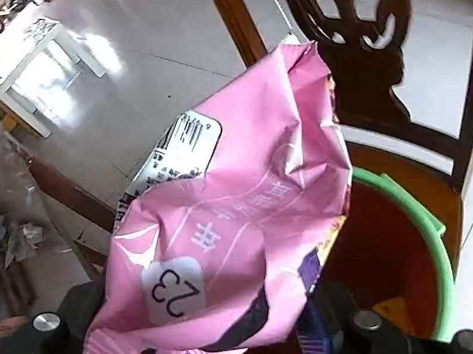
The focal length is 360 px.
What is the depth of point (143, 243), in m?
0.091
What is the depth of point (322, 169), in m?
0.111
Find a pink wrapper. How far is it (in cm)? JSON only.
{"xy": [217, 257], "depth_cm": 9.1}
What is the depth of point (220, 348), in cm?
8.5
